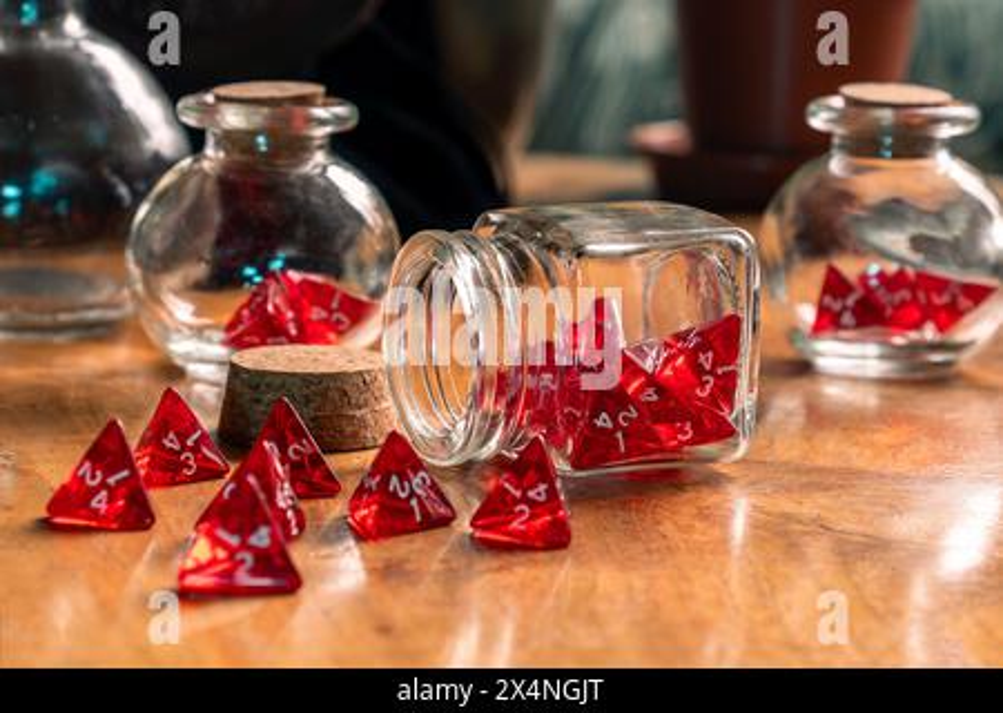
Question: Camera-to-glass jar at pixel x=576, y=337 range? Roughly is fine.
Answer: It's 0.59 m away.

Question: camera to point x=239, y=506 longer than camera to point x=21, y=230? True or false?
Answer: false

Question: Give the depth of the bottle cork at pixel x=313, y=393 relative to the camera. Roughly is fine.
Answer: 0.61 m or so.

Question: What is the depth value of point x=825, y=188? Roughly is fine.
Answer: Its depth is about 0.69 m.

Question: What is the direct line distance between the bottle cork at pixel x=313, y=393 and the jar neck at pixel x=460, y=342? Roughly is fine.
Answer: ~0.03 m

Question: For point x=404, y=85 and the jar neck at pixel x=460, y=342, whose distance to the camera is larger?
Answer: Point x=404, y=85, I'd say.

